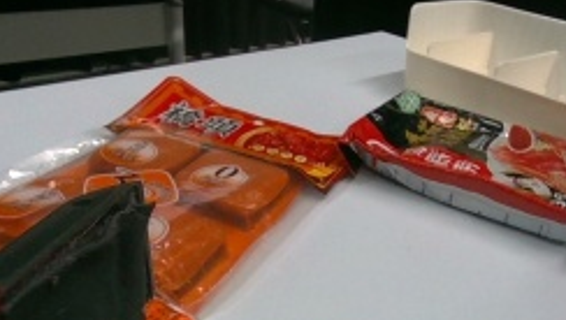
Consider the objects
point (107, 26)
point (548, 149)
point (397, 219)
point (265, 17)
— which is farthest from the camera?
point (265, 17)

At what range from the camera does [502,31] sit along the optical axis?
1.821 feet

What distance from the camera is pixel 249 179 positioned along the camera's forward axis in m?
0.322

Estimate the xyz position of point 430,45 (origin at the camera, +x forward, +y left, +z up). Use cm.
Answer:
(50.2, -14.9, 11.6)

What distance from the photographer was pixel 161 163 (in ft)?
1.110

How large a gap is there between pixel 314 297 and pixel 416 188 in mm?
132

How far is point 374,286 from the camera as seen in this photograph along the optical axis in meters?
0.269

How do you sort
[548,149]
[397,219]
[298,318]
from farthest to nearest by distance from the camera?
[548,149]
[397,219]
[298,318]

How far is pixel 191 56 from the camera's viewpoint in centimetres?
258.3

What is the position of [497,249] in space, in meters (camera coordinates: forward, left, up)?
(0.303, -0.136, -0.056)

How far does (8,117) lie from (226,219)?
0.807 feet

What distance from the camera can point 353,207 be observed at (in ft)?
1.112

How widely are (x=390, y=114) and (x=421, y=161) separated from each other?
0.272 feet

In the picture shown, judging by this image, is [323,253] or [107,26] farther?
[107,26]

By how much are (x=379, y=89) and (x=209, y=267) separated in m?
0.353

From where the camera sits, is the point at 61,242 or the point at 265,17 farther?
the point at 265,17

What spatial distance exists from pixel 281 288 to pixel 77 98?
30.7cm

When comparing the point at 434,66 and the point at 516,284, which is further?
the point at 434,66

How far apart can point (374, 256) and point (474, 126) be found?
0.195 m

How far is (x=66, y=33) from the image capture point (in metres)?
1.753

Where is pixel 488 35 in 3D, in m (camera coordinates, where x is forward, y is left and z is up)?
(0.558, -0.234, 0.141)

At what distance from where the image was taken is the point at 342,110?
0.494 metres

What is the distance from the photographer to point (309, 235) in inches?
12.12
